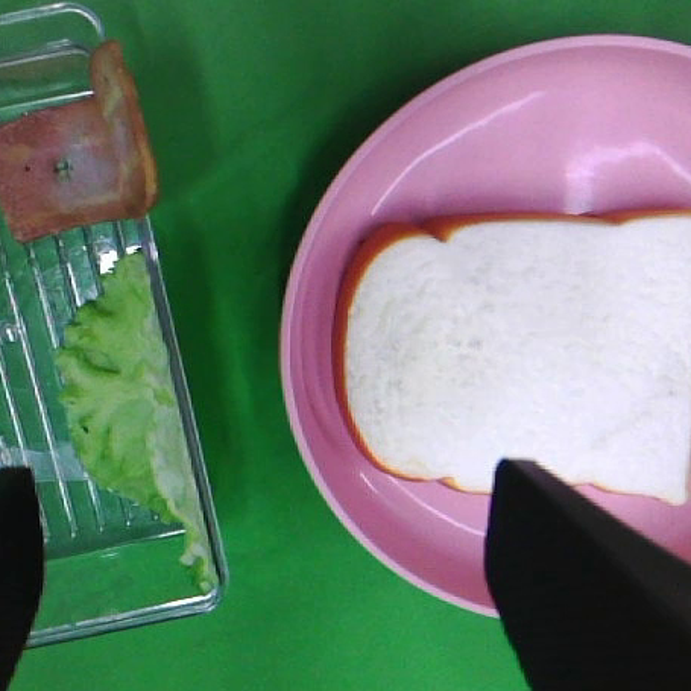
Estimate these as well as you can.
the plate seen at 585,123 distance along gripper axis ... 17.1 cm.
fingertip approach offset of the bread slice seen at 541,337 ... 14.1 cm.
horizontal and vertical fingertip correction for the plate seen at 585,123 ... Right: 11.7 cm and up: 4.2 cm.
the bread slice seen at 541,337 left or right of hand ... Right.
